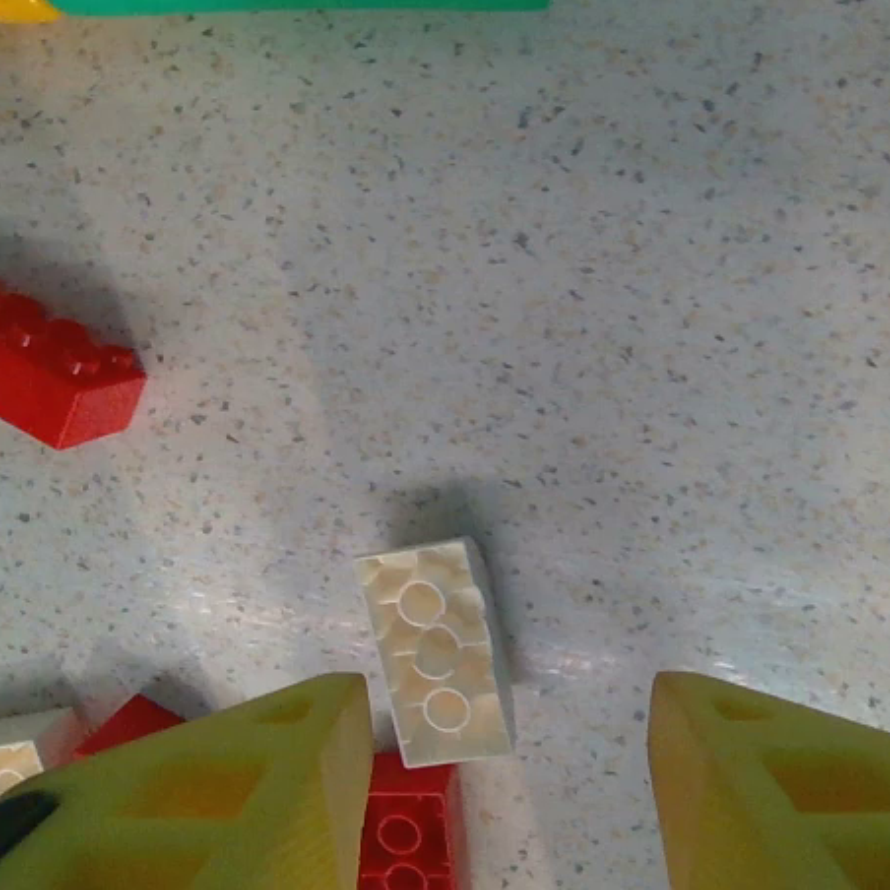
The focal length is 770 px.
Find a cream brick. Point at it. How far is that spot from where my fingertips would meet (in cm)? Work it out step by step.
Where the fingertips would meet: at (508, 711), depth ≈ 9.3 cm
Cream brick: at (436, 650), depth ≈ 21.3 cm
Ahead = object depth - fingertip depth = 21.3 - 9.3 = 12.0 cm
Right of the fingertips ≈ -1.8 cm
Down from the fingertips ≈ 2.8 cm
Total distance = √(ahead² + right² + down²) = √(12.0² + (-1.8)² + 2.8²) = 12.5 cm
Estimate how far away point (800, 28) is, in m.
0.192
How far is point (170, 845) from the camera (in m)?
0.057
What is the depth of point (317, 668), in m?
0.243
